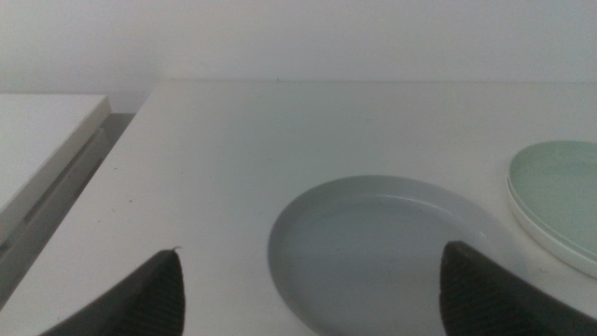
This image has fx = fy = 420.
Prompt: Which side would I find the grey-blue bowl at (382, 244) on relative to my fingers, left or right?
Response: Right.

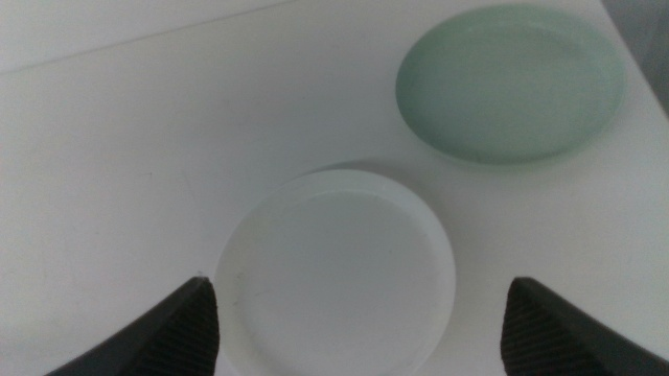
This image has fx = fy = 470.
Prompt: Which side would I find the green bowl at (510, 80) on relative to my fingers, left or right?
Response: Right.

